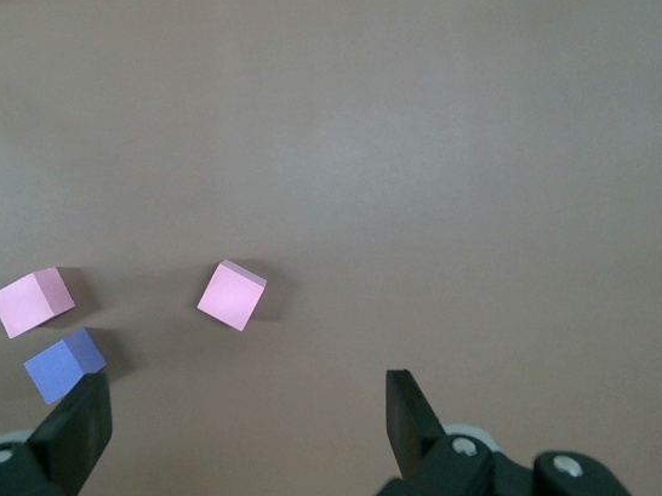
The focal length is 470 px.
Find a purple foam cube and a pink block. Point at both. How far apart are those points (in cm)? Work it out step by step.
Purple foam cube: pixel (55, 369), depth ≈ 56.0 cm
Pink block: pixel (233, 292), depth ≈ 56.2 cm
Difference across the image ≈ 23.3 cm
Depth difference = 56.2 - 56.0 = 0.2 cm
Distance = √(difference across the image² + depth difference²) = √(23.3² + 0.2²) = 23.3 cm
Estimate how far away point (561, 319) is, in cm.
61.2
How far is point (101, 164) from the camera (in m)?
0.625
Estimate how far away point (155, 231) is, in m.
0.624
